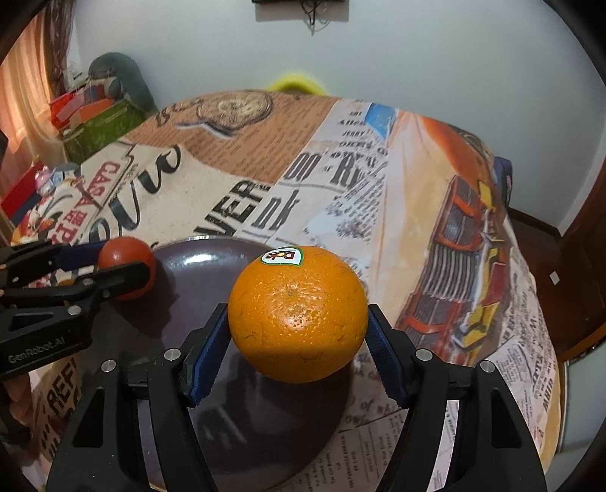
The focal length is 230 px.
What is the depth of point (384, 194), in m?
0.224
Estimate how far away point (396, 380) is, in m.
0.066
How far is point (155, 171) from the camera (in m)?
0.239
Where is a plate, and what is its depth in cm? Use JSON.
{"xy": [197, 260], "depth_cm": 17.8}
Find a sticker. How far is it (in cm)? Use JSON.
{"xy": [282, 257], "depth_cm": 10.2}
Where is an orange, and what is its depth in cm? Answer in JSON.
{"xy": [299, 313], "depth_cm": 8.5}
